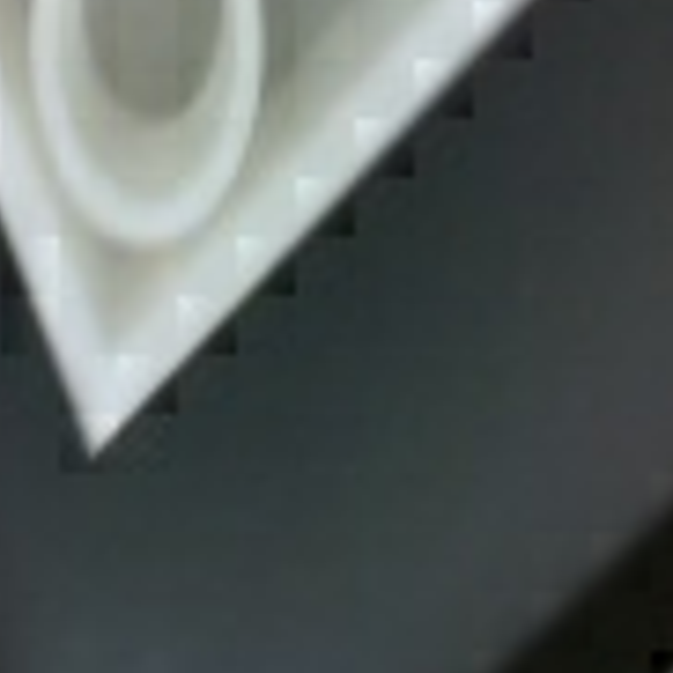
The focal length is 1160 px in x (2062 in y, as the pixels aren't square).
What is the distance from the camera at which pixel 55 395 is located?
0.649ft

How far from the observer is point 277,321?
7.85 inches

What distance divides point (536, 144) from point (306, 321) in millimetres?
42

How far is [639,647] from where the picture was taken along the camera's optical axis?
8.69 inches

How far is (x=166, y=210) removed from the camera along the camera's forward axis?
0.528 feet

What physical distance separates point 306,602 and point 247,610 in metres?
0.011

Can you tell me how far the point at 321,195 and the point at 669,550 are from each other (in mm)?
89

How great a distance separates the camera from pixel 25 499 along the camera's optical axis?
201mm

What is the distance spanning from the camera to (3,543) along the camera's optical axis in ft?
0.665

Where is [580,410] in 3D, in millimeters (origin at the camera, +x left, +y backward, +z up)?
(-43, -210, -7)

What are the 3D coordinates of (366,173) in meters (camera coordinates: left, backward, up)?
(-0.005, -0.196, 0.015)

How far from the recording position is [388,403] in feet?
0.673

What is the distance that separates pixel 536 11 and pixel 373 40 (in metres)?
0.038

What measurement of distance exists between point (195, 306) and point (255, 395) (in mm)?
39

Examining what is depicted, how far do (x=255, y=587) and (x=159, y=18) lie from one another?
61mm

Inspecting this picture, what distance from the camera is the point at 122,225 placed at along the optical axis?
0.525ft

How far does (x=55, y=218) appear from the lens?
0.516 ft

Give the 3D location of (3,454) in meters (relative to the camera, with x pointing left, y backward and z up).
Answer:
(0.057, -0.199, -0.012)
